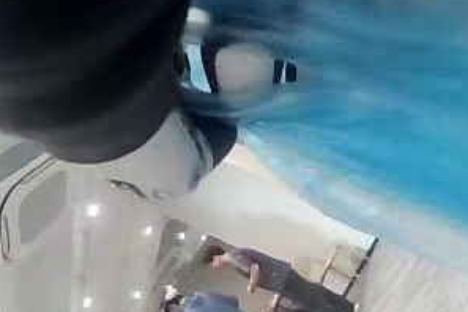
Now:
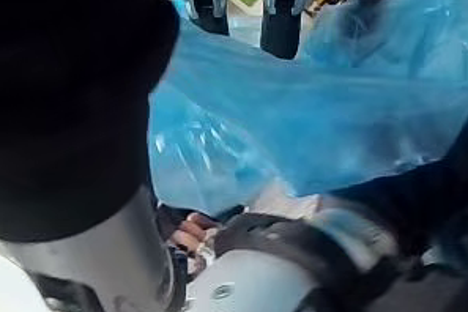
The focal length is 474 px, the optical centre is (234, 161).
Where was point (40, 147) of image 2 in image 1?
on the gripper
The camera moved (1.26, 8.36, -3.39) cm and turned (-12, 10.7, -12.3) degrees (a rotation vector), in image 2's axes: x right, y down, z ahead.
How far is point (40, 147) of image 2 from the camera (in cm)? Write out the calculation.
Same point in image 1: it moves with the camera, so can't triangulate
Estimated depth: about 6.5 cm
